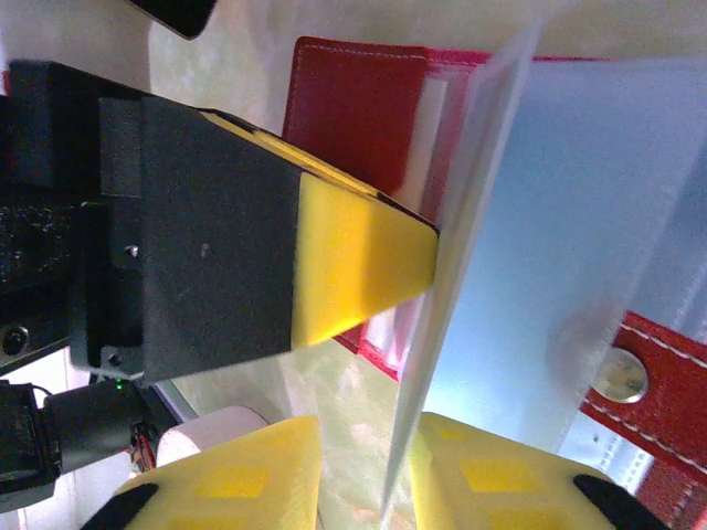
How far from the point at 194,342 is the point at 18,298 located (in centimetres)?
4.0

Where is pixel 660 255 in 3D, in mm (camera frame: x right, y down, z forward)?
(65, -2, 91)

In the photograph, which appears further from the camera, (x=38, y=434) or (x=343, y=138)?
(x=38, y=434)

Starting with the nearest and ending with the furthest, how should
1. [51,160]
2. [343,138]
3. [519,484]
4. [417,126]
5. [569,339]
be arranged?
1. [519,484]
2. [51,160]
3. [569,339]
4. [417,126]
5. [343,138]

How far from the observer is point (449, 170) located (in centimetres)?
12.6

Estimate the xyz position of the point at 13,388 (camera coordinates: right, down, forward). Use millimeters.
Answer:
(-254, 91, 316)

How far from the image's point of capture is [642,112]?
90mm

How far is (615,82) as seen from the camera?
0.305 ft

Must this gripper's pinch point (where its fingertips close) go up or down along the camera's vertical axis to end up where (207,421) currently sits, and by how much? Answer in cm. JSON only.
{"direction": "down", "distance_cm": 4.4}

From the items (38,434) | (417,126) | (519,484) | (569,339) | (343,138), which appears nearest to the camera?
(519,484)

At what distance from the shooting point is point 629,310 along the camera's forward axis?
9.7 cm

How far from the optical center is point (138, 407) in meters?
0.352

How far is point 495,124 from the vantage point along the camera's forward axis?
0.354 ft

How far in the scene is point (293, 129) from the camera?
17.5 cm

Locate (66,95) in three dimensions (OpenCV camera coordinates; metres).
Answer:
(-0.058, -0.034, 0.085)

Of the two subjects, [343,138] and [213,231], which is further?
[343,138]

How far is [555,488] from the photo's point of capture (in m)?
0.060

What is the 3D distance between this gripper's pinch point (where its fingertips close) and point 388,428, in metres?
0.071

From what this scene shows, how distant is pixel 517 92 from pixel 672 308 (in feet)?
0.198

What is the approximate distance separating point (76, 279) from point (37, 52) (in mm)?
57

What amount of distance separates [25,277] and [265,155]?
5.4 cm

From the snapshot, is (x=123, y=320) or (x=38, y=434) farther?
(x=38, y=434)

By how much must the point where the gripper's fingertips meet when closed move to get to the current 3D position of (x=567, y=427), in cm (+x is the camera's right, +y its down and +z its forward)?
(5.3, 0.6, 1.8)

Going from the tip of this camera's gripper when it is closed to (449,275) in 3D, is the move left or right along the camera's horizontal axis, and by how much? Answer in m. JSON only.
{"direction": "right", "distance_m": 0.022}

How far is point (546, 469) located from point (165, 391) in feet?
1.077

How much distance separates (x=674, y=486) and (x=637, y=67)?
0.092m

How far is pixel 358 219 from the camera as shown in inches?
3.31
